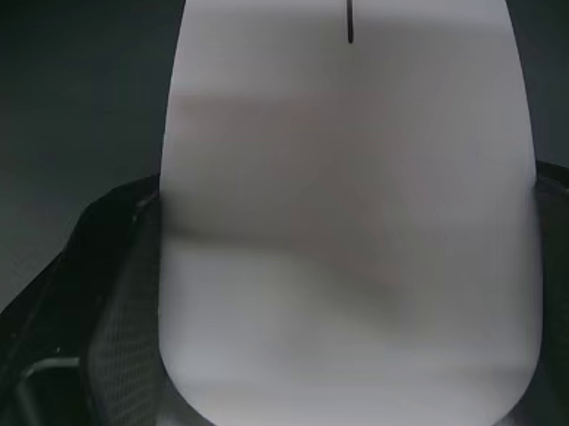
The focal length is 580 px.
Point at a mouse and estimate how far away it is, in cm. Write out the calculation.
Pixel: (351, 292)
Opposite edges: (161, 172), (534, 172)
Size in pixels = 534 - 161 = 373 px
Actual size: about 5.3 cm
Depth = focal length * actual size / size in pixels = 580 * 5.3 / 373 = 8.2 cm
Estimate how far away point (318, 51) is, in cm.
8.9
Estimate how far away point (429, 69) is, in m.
0.088
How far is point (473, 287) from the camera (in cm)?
7.7
